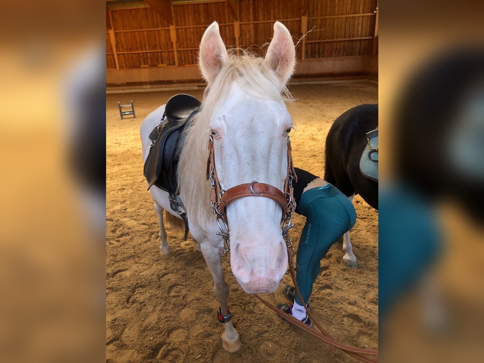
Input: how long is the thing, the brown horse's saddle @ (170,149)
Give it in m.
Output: 0.97 meters.
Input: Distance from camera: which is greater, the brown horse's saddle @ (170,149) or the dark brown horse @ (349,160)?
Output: The dark brown horse.
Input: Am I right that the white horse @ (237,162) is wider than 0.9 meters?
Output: No.
